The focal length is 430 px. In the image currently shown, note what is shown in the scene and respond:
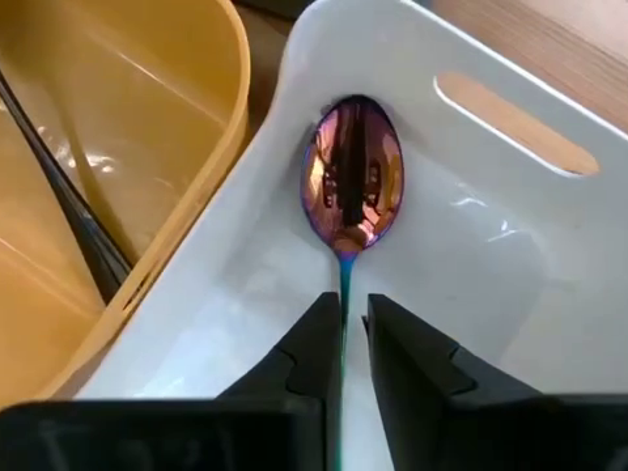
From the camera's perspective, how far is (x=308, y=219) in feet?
0.57

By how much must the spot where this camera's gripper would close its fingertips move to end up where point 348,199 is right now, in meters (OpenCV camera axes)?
(0.002, -0.033, 0.058)

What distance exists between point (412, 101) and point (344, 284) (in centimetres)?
7.8

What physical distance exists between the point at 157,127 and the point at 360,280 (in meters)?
0.11

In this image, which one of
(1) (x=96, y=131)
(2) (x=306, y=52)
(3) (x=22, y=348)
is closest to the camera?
(2) (x=306, y=52)

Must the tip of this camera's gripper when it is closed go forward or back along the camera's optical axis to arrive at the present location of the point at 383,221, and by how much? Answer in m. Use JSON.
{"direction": "forward", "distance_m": 0.060}

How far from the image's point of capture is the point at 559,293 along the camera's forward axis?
17.9 centimetres

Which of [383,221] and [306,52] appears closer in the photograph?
[306,52]

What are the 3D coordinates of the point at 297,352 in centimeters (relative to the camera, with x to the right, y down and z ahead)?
(-0.3, 2.0, 7.2)

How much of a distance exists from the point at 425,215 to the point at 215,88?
0.349 feet

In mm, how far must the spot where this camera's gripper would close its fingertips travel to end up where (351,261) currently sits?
67

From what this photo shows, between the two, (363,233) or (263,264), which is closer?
(363,233)

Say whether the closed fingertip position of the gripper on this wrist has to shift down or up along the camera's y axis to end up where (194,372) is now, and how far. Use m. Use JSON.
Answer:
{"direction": "down", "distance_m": 0.042}

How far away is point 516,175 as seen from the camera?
6.50 inches

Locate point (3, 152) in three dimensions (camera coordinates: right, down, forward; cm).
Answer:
(-14.2, -3.8, 19.3)

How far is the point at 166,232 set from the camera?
4.42 inches

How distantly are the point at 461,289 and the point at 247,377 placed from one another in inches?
5.53

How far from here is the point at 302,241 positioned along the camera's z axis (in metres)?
0.19

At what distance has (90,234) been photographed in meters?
0.19

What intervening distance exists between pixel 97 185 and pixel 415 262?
0.478 ft

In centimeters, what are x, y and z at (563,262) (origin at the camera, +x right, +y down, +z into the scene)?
(10.6, 1.1, 17.8)

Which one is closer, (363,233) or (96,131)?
(363,233)

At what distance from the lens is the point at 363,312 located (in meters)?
0.18

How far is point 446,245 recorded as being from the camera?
18.5 cm

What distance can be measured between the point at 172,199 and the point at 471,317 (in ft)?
0.46

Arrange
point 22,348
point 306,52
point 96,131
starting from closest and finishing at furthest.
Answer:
point 306,52 < point 22,348 < point 96,131

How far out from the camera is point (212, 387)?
187mm
